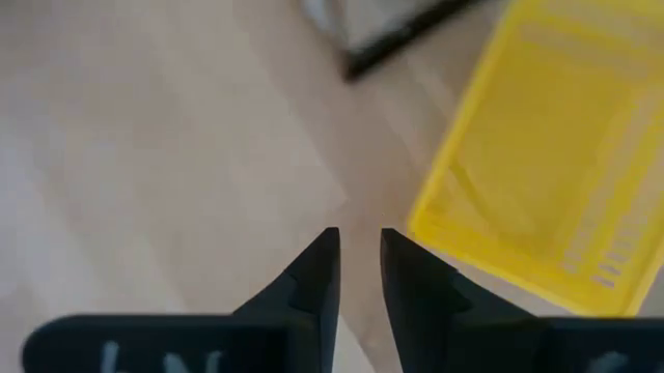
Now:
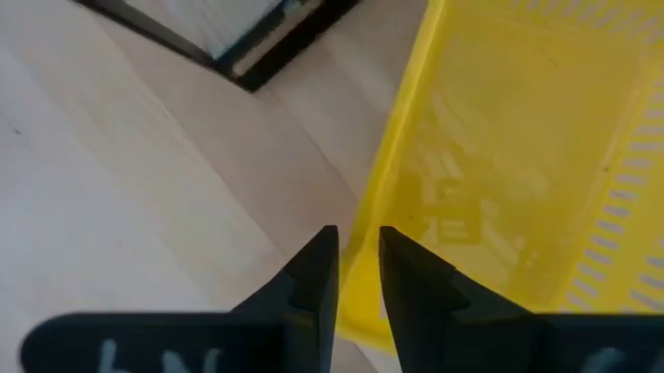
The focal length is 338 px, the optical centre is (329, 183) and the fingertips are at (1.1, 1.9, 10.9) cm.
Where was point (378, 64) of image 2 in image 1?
[445, 79]
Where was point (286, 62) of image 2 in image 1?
[376, 66]
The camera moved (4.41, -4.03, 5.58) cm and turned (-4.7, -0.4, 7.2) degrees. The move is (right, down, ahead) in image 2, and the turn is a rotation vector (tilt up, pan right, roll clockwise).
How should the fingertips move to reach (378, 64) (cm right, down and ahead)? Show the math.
Same point in image 1: (445, 79)
Lens distortion: small
With the camera's turn undone = (445, 79) rotated by (4.7, 0.4, -7.2) degrees = (435, 33)
Parallax in x = 435 - 378 = 57 px
Pixels from centre = 435 - 329 = 106 px
Depth = (focal length * move right - pixels from centre * move ahead) / parallax = (338 * 4.41 - 106 * 5.58) / 57 = (1490.58 - 591.48) / 57 = 899.1 / 57 = 15.8 cm
Right of the camera = (x - centre x) * depth / focal length = (378 - 329) * 15.8 / 338 = 2.3 cm
Down from the camera = (y - centre y) * depth / focal length = (64 - 183) * 15.8 / 338 = -5.6 cm
From the fingertips = (right, down, depth) - fingertips = (2.3, -5.6, 15.8) - (1.1, 1.9, 10.9) = (1.2, -7.5, 4.9) cm
Is that point where the fingertips would close? no
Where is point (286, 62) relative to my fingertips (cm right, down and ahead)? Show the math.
Same point in image 1: (376, 66)
Lens distortion: small
With the camera's turn undone = (376, 66) rotated by (4.7, 0.4, -7.2) degrees = (363, 29)
Parallax in x = 363 - 286 = 77 px
Pixels from centre = 363 - 329 = 34 px
Depth = (focal length * move right - pixels from centre * move ahead) / parallax = (338 * 4.41 - 34 * 5.58) / 77 = (1490.58 - 189.72) / 77 = 1300.86 / 77 = 16.9 cm
Right of the camera = (x - centre x) * depth / focal length = (286 - 329) * 16.9 / 338 = -2.1 cm
Down from the camera = (y - centre y) * depth / focal length = (62 - 183) * 16.9 / 338 = -6.0 cm
From the fingertips = (right, down, depth) - fingertips = (-2.1, -6.0, 16.9) - (1.1, 1.9, 10.9) = (-3.2, -7.9, 6.0) cm
Is that point where the fingertips would close? no
